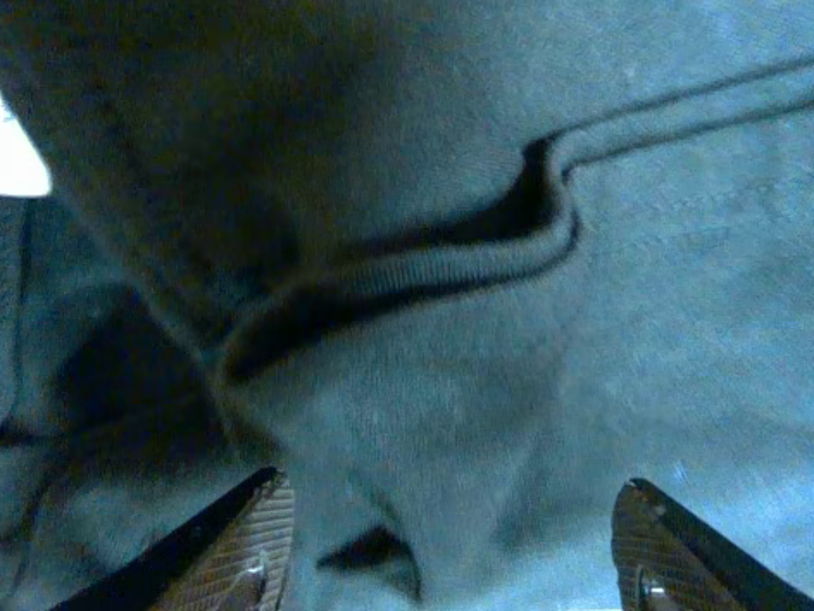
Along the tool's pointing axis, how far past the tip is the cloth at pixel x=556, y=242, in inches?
~1.4 inches
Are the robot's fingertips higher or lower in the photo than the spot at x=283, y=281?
lower
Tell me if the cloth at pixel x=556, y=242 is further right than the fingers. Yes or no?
yes
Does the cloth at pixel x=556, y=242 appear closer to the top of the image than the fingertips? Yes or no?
yes
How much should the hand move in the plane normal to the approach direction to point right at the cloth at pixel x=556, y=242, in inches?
0.8 inches right; 1.3 inches up
